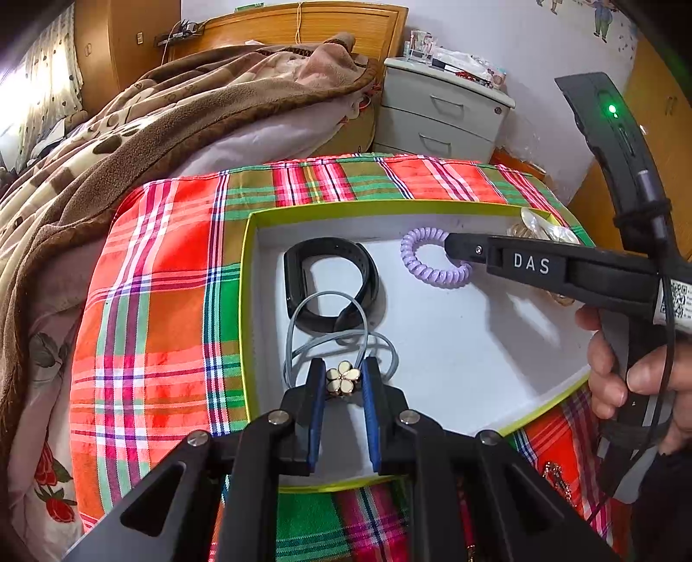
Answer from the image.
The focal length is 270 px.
pixel x=321, y=327 depth from viewpoint: 5.3 inches
pixel x=151, y=174 observed depth: 10.4 inches
distance from camera to pixel x=192, y=163: 11.8 inches
depth at pixel x=554, y=372: 5.5 inches
nearest pick (pixel x=530, y=225, pixel x=501, y=262): Pixel x=501, y=262
distance camera to pixel x=266, y=386: 4.6 inches
